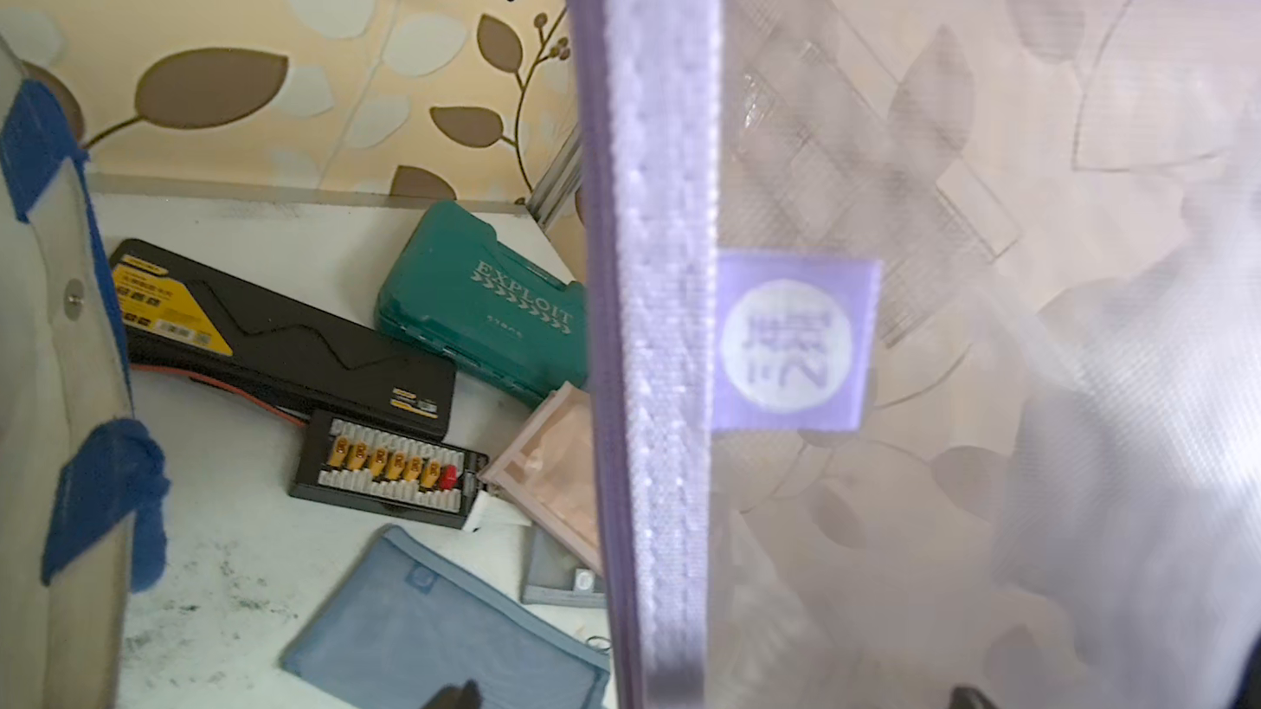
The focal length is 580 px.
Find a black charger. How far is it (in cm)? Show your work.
Location: (279, 339)
Edges: (257, 402), (295, 299)
Apparent size = √((295 - 257)² + (402 - 299)²) = 110 px
Real size ≈ 8.7 cm
Depth = focal length · real size / apparent size = 580 · 8.7 / 110 = 45.9 cm
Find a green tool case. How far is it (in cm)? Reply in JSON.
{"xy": [485, 304], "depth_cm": 59.1}
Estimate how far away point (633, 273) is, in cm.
6.4
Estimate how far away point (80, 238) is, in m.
0.209
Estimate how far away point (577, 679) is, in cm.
48.6
